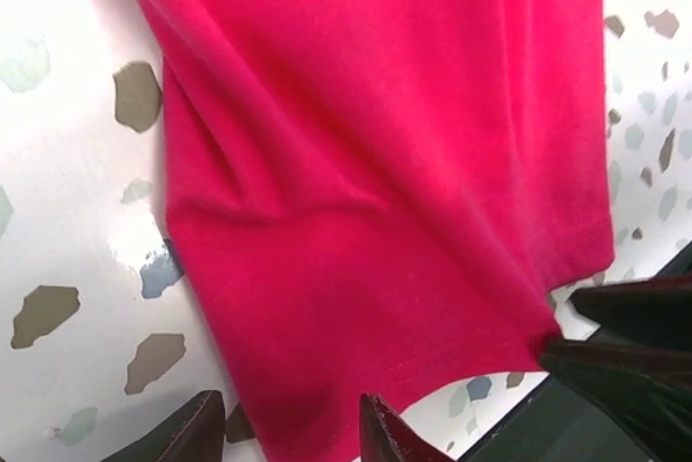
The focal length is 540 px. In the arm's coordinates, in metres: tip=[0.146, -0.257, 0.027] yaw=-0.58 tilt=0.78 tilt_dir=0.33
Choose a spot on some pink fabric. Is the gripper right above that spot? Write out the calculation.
Pink fabric: at (386, 141)
Spot straight below the gripper: (266, 384)
Gap right in the image ≈ 0.030 m
Gap up in the image ≈ 0.070 m
Image right, in the arm's axes = (cos(yaw), sin(yaw)) = (cos(-0.58), sin(-0.58)) = (0.836, -0.548)
Image up, in the arm's axes = (-sin(yaw), cos(yaw)) = (0.548, 0.836)
Move = gap right * image right + gap up * image up = 0.030 * (0.836, -0.548) + 0.070 * (0.548, 0.836) = (0.063, 0.042) m
Target = tip + move = (0.146, -0.257) + (0.063, 0.042) = (0.209, -0.215) m
Length of the move = sqrt(0.063^2 + 0.042^2) = 0.076 m
Lined up (within 0.02 m)? 0.076 >= 0.02, so no
